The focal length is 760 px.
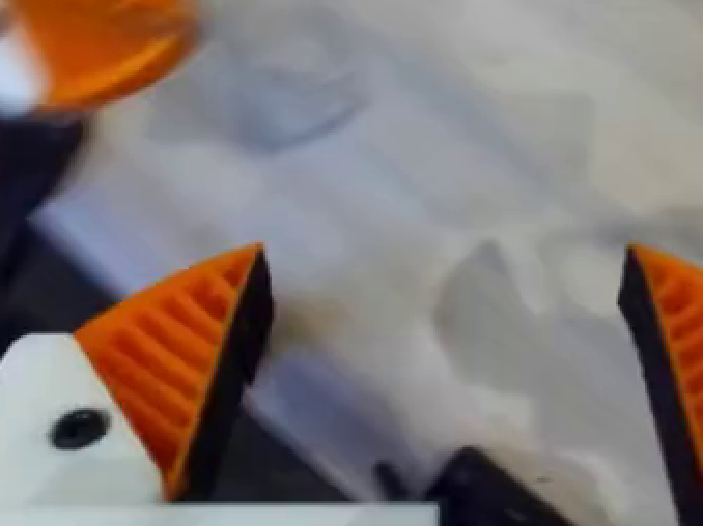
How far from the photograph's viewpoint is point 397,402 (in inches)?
17.11

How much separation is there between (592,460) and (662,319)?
29.0 centimetres

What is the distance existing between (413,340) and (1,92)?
0.24 meters

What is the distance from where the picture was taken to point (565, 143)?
0.39 metres

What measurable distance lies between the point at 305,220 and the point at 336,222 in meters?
0.02

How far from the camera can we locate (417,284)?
42.3 cm

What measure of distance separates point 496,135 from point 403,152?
0.173 feet

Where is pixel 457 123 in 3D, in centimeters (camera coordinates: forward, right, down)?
(40.6, 5.8, -7.6)

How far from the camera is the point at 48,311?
0.50 meters

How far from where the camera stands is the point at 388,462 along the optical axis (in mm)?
440

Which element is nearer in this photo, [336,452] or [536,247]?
[536,247]

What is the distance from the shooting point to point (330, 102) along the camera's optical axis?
0.43 meters

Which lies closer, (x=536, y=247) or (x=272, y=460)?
(x=536, y=247)

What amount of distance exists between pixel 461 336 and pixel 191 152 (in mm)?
193

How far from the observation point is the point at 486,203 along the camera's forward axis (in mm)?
406

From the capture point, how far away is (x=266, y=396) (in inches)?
18.13

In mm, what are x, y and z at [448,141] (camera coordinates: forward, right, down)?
(409, 53, -66)

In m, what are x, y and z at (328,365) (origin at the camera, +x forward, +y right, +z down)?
(0.445, -0.012, 0.059)

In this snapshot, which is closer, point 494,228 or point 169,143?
point 494,228

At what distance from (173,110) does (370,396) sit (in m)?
0.20

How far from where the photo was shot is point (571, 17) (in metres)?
0.38
